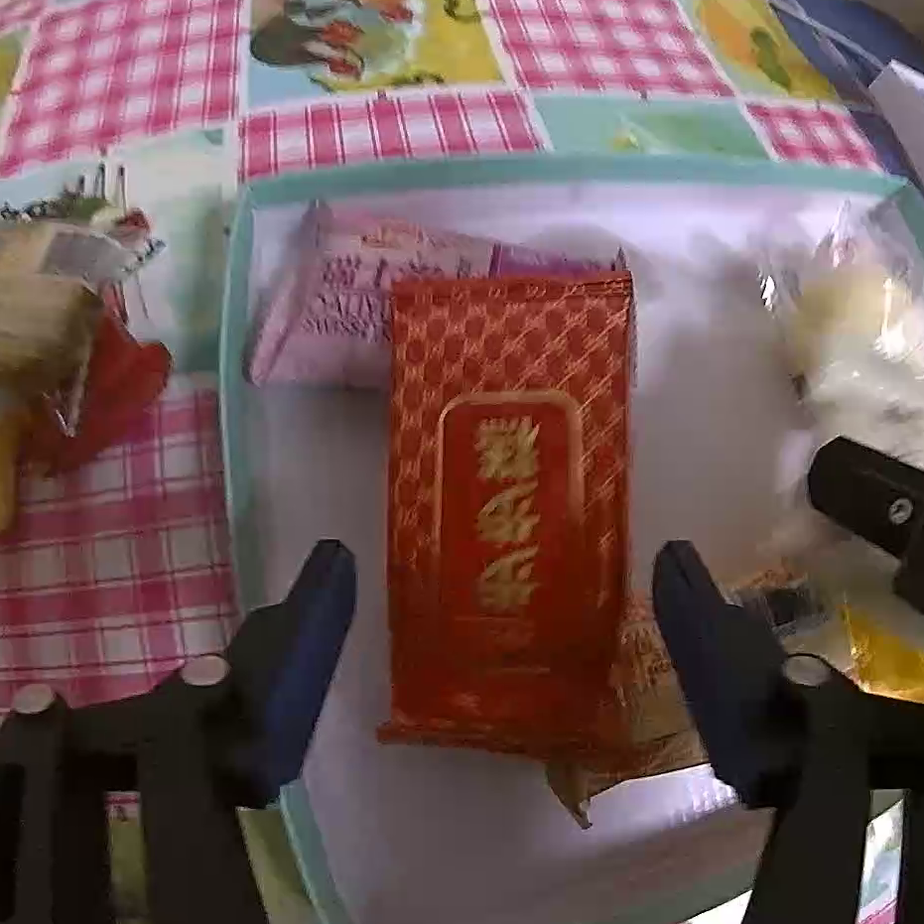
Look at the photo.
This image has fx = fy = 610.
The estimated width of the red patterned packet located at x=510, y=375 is 52 millimetres.
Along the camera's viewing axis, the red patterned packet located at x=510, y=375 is 137 millimetres out.
